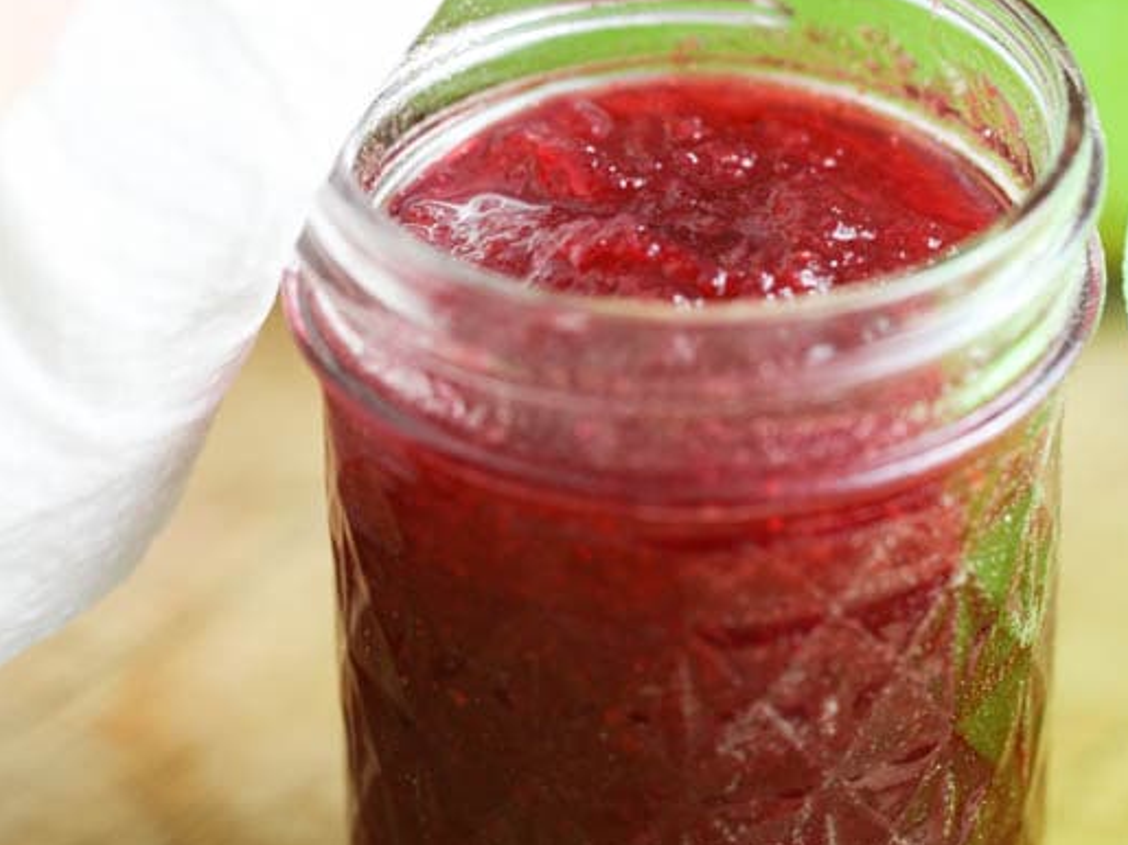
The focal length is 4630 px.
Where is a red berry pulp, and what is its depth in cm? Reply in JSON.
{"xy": [688, 660], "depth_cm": 39.0}
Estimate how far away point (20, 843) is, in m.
0.468
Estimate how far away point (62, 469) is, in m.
0.392
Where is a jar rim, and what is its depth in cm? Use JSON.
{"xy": [853, 298], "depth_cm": 37.6}
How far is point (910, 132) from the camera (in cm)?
42.5
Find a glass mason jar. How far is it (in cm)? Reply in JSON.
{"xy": [699, 574], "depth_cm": 38.5}
